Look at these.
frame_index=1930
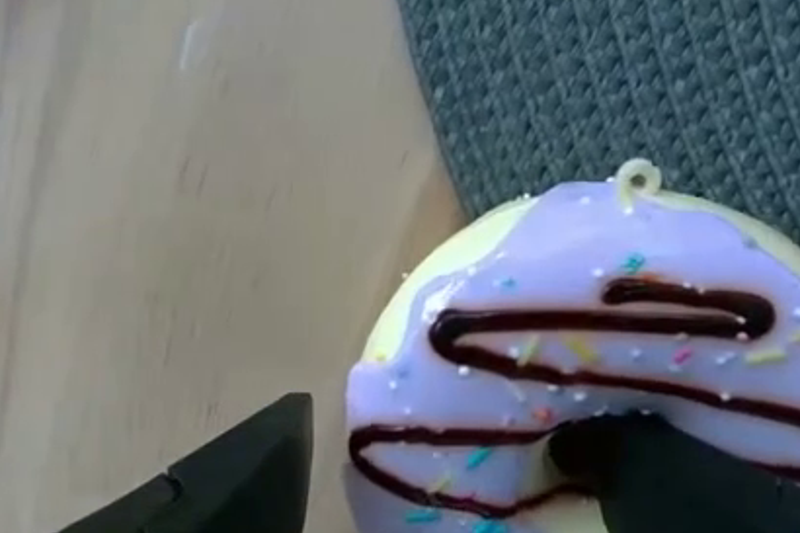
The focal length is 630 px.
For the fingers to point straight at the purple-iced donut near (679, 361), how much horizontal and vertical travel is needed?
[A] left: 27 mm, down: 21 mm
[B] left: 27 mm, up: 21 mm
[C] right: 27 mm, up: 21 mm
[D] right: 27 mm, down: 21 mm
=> [C]
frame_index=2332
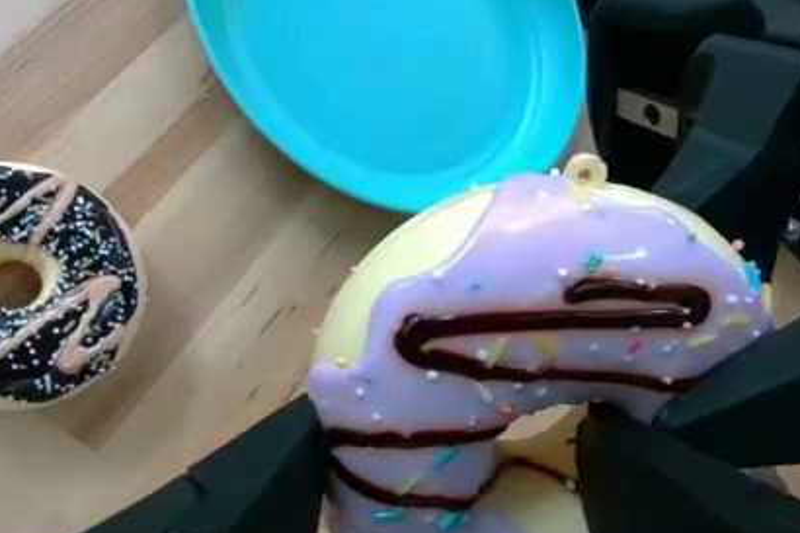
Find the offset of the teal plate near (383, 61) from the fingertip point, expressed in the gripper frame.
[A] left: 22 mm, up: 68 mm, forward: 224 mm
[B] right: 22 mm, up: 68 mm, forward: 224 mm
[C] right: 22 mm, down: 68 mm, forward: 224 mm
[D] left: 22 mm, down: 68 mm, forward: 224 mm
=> [A]
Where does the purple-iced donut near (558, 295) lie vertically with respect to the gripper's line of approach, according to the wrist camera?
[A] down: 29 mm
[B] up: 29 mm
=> [B]
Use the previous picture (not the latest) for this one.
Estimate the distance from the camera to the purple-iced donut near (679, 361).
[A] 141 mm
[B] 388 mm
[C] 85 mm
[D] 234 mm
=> [C]
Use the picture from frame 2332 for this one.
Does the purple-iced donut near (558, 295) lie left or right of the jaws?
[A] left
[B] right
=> [B]
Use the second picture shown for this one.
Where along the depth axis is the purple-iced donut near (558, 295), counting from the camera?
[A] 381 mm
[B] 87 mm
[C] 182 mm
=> [B]
